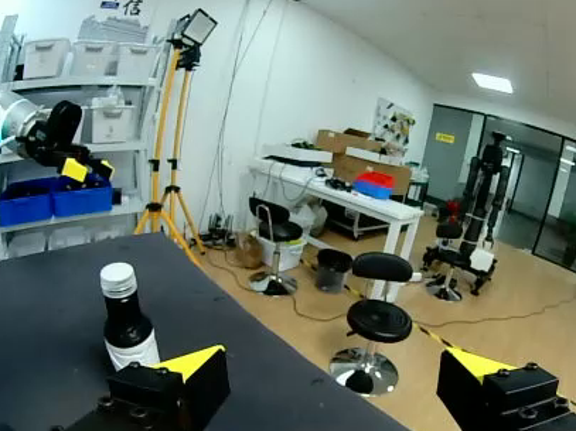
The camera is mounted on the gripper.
**Question:** How far is point x=426, y=389 from where the picture was taken?
**Answer:** ~1.17 m

**Question:** I'd like the distance from the camera to point x=454, y=167.
**Answer:** ~4.37 m

**Question:** How far back from the lens is point x=309, y=394?
**Answer:** ~0.36 m

**Question:** How far is point x=426, y=389 to point x=412, y=284?
**Answer:** ~1.21 m

**Question:** Give an estimate of the distance between point x=309, y=394 and point x=454, y=167.
**Answer:** ~4.96 m

**Question:** From where this photo was taken, how far away is point x=412, y=284?
**Answer:** ~2.29 m

**Question:** What distance separates point x=288, y=163 from the camera?
**Answer:** ~2.36 m

